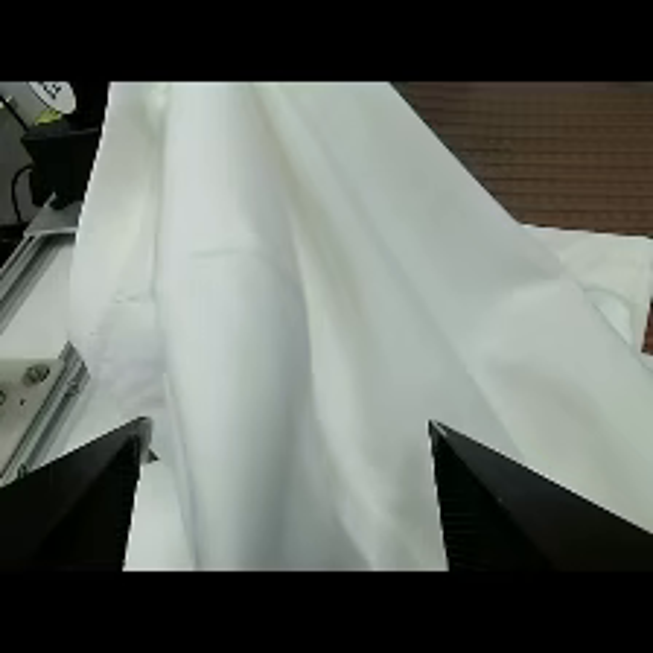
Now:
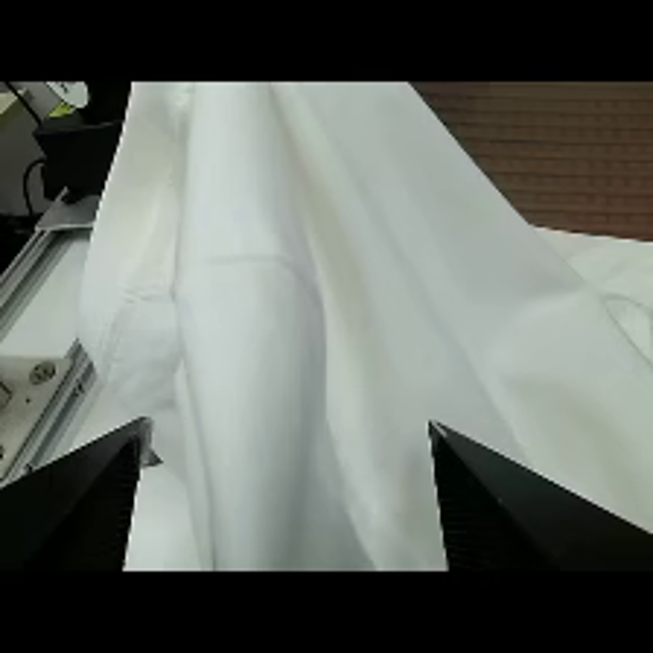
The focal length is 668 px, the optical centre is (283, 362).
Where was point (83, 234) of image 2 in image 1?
[69, 239]
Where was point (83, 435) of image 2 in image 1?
[77, 436]
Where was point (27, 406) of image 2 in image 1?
[21, 408]
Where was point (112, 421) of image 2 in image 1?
[108, 421]
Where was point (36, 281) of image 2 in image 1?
[26, 285]
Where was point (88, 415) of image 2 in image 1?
[82, 415]
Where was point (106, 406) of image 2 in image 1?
[100, 406]
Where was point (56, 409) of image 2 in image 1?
[51, 410]
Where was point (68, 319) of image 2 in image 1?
[60, 322]
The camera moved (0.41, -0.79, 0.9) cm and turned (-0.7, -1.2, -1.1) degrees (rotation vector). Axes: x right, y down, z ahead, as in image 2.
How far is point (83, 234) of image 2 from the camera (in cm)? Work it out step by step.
Same point in image 1: (69, 239)
Lens distortion: small
Without the rotation = (69, 239) rotated by (0.7, 1.2, 1.1) degrees = (86, 227)
Shift in y = 227 - 234 = -7 px, too small to triangulate
Depth ≈ 65.9 cm
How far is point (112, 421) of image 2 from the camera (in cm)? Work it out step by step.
Same point in image 1: (108, 421)
Lens distortion: small
Without the rotation = (108, 421) rotated by (0.7, 1.2, 1.1) degrees = (122, 409)
Shift in y = 409 - 421 = -12 px
Pixels from centre = 409 - 362 = 47 px
Depth = (focal length × move down - pixels from centre × move ahead) / shift = (668 × (-0.79) - 47 × 0.9) / (-12) = (-527.72 - 42.3) / (-12) = -570.02 / (-12) = 47.5 cm
